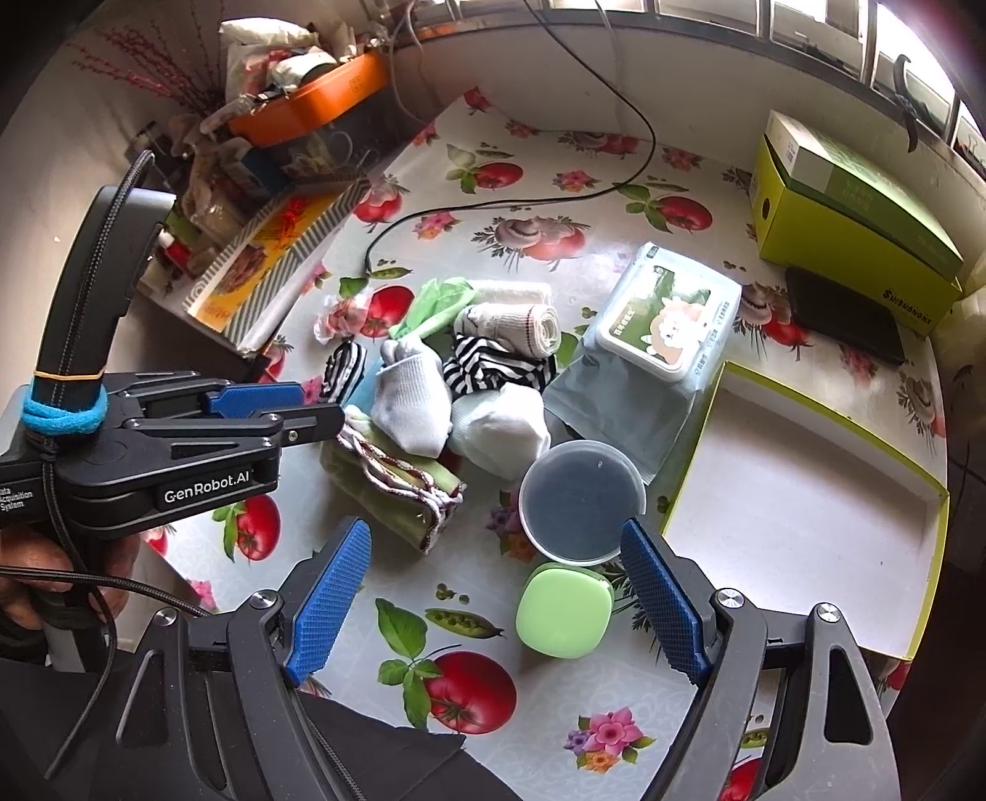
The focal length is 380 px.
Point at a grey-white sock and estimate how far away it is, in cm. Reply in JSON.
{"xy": [410, 401], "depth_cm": 24.9}
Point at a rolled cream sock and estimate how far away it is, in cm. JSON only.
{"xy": [524, 324], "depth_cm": 26.2}
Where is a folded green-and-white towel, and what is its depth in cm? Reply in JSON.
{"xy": [395, 484], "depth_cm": 24.2}
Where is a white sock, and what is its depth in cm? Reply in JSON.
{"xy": [500, 429], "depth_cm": 23.4}
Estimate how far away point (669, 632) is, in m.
0.08
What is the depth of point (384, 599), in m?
0.26
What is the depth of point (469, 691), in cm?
21.7
